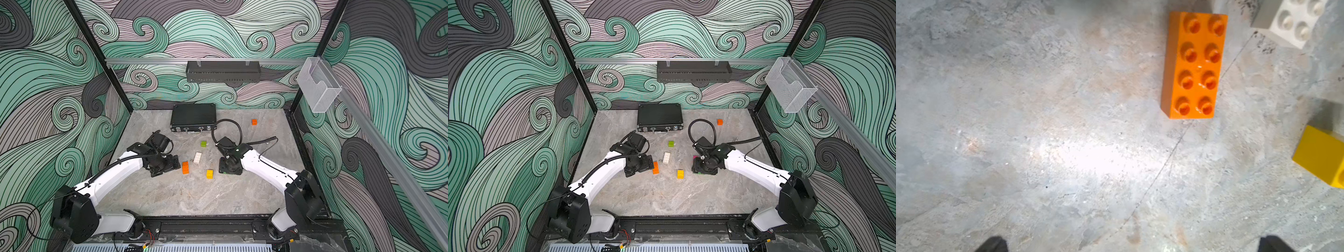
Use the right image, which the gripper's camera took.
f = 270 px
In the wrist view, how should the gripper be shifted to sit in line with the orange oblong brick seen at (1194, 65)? Approximately 38 millimeters right and 27 millimeters up.
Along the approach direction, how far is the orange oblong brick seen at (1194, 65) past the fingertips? 96 millimeters or so.
